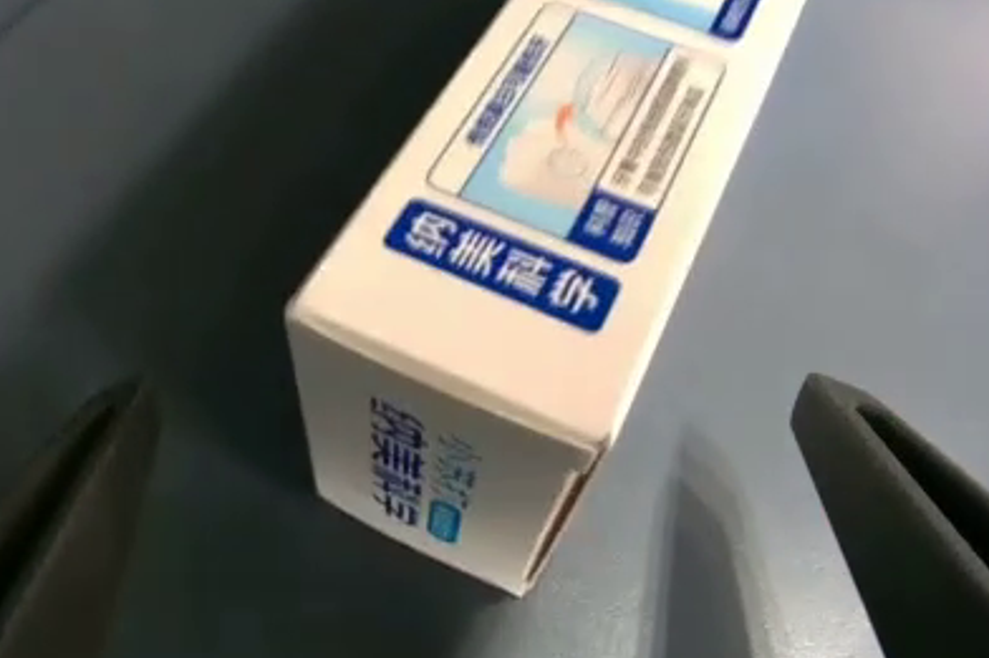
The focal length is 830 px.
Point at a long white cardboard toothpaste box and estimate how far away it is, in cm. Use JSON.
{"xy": [480, 308], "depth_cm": 9.9}
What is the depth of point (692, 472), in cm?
15.6
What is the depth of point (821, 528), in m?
0.150
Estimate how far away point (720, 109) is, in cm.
11.6
